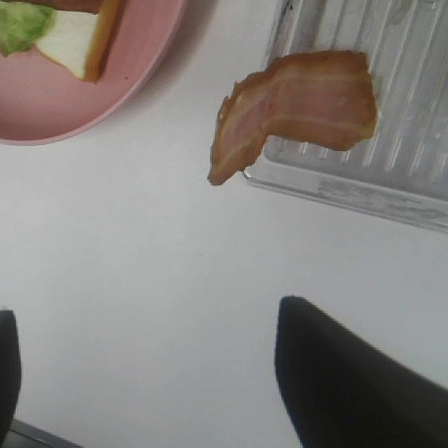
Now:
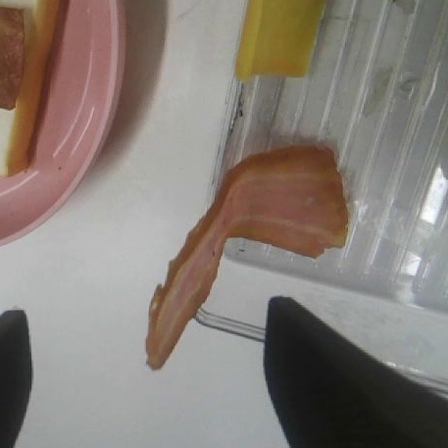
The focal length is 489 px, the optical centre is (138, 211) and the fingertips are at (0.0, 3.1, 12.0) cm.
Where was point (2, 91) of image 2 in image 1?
out of view
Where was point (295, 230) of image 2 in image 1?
[329, 127]
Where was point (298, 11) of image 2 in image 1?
out of view
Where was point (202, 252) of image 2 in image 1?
[254, 110]
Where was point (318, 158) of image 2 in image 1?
[352, 60]
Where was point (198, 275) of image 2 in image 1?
[249, 131]
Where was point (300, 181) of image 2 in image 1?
[335, 83]
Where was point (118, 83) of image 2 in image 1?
[184, 1]
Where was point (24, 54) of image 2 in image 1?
out of view
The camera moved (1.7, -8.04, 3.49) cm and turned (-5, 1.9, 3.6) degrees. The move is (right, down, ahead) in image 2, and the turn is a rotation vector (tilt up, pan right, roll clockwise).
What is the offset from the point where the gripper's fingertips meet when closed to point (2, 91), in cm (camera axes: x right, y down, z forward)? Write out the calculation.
In image 1: out of view, so can't triangulate
Depth: about 21.5 cm
Right of the camera = (x - centre x) * depth / focal length = (2 - 138) * 21.5 / 489 = -6.0 cm
Down from the camera = (y - centre y) * depth / focal length = (91 - 211) * 21.5 / 489 = -5.3 cm
From the fingertips = (right, down, depth) - fingertips = (-6.0, -5.3, 21.5) - (0.0, 3.1, 12.0) = (-6.0, -8.4, 9.5) cm
Would closing now pinch that exact spot? no
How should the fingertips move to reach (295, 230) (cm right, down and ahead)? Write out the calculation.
In image 1: (329, 127)
Lens distortion: small
Without the rotation = (329, 127) rotated by (5, -1.9, -3.6) degrees = (307, 72)
Parallax in y = 72 - 230 = -158 px
Pixels from centre = 72 - 211 = -139 px
Depth = (focal length * move down - pixels from centre * move ahead) / parallax = (489 * (-8.04) - (-139) * 3.49) / (-158) = (-3931.56 - (-485.11)) / (-158) = -3446.45 / (-158) = 21.8 cm
Right of the camera = (x - centre x) * depth / focal length = (295 - 138) * 21.8 / 489 = 7.0 cm
Down from the camera = (y - centre y) * depth / focal length = (230 - 211) * 21.8 / 489 = 0.8 cm
From the fingertips = (right, down, depth) - fingertips = (7.0, 0.8, 21.8) - (0.0, 3.1, 12.0) = (7.0, -2.3, 9.8) cm
Would closing now pinch that exact spot? no
